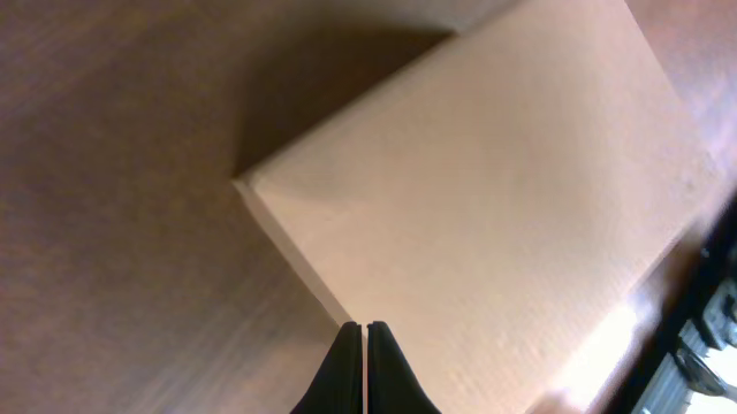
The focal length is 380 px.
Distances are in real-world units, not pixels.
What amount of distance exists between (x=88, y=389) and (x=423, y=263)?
19.0 cm

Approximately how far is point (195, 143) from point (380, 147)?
125 mm

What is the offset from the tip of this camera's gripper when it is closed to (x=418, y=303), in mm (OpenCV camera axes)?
(19, 0, 39)

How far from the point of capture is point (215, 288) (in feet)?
0.699

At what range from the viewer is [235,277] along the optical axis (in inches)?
8.54

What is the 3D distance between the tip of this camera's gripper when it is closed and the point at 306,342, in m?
0.156

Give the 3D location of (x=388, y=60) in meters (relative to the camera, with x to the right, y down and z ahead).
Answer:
(0.013, -0.097, 0.246)

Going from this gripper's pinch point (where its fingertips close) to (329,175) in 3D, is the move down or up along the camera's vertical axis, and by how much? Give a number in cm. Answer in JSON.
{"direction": "up", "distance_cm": 4.5}

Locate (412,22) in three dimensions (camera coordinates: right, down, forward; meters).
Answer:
(0.030, -0.125, 0.251)

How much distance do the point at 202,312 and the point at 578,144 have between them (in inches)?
8.25

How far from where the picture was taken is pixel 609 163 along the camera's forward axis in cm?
16.4

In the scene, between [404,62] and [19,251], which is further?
[404,62]

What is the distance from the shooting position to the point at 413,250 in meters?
0.133

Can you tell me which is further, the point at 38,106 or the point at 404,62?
the point at 404,62

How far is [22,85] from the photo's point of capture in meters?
0.172

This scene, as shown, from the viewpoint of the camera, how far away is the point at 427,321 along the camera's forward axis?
0.444 ft

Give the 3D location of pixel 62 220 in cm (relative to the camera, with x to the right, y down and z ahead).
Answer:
(-15.1, 0.6, 18.2)

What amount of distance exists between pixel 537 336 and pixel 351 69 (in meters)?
0.182

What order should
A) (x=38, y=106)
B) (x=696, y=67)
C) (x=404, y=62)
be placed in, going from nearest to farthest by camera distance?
(x=38, y=106) < (x=404, y=62) < (x=696, y=67)

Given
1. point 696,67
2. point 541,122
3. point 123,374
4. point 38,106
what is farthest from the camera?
point 696,67

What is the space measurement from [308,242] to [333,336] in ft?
0.466

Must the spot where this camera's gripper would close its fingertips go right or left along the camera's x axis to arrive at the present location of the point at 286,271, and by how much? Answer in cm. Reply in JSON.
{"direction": "left", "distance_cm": 5.0}

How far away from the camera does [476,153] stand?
140mm

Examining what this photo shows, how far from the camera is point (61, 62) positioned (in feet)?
0.581

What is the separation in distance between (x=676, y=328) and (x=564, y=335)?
0.343 meters

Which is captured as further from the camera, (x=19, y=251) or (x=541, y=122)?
(x=19, y=251)

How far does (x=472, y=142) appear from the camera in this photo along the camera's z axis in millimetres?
140
